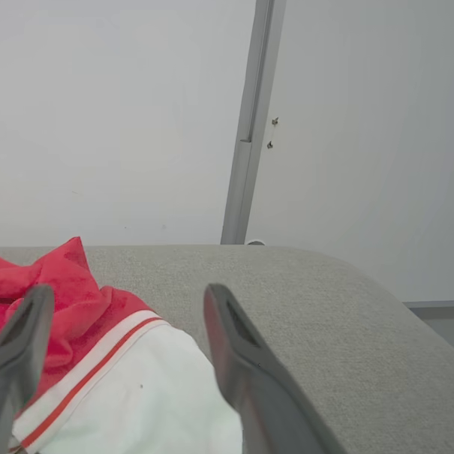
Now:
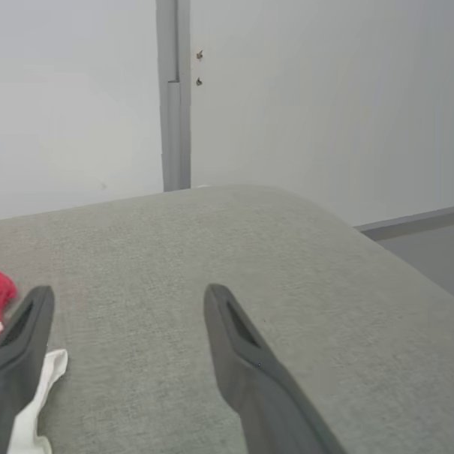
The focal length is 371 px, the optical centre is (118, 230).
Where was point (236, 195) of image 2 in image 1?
[299, 260]
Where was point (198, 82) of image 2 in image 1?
[269, 145]
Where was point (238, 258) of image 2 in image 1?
[303, 324]
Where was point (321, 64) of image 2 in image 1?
[389, 144]
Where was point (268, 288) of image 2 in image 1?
[332, 358]
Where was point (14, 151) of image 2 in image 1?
[91, 184]
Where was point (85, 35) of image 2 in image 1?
[175, 93]
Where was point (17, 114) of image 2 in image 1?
[101, 153]
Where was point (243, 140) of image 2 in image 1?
[302, 204]
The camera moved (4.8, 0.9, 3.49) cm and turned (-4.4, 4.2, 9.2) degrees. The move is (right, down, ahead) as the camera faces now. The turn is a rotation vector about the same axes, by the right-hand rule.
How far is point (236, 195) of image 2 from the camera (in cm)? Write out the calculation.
Match in image 1: (299, 260)
Lens distortion: small
Corrected for the turn = (299, 260) rotated by (4.4, -4.2, -9.2) degrees = (267, 205)
Shift in x = 267 - 236 = 31 px
Pixels from centre = 267 - 118 = 149 px
Depth = (focal length * move right - pixels from centre * move ahead) / shift = (371 * 4.8 - 149 * 3.49) / 31 = (1780.8 - 520.01) / 31 = 1260.79 / 31 = 40.7 cm
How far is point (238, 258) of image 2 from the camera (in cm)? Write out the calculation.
Match in image 1: (303, 324)
Lens distortion: small
Corrected for the turn = (303, 324) rotated by (4.4, -4.2, -9.2) degrees = (278, 265)
Shift in x = 278 - 238 = 40 px
Pixels from centre = 278 - 118 = 160 px
Depth = (focal length * move right - pixels from centre * move ahead) / shift = (371 * 4.8 - 160 * 3.49) / 40 = (1780.8 - 558.4) / 40 = 1222.4 / 40 = 30.6 cm
